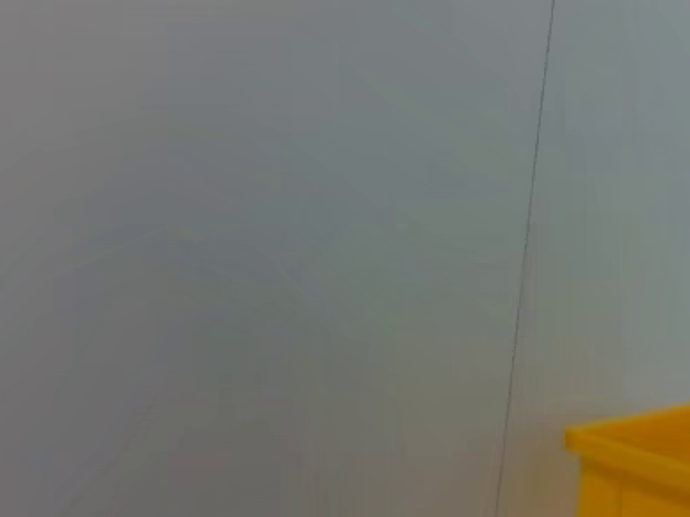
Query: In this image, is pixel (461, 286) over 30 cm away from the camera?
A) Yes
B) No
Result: A) Yes
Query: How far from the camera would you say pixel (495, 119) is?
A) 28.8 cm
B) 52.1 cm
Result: B) 52.1 cm
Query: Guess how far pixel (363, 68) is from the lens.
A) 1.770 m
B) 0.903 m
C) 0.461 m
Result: C) 0.461 m
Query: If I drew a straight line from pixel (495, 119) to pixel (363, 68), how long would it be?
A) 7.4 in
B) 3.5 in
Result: B) 3.5 in
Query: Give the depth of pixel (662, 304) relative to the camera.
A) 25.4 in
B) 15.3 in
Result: A) 25.4 in
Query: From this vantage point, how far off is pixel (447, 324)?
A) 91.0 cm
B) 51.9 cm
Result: B) 51.9 cm
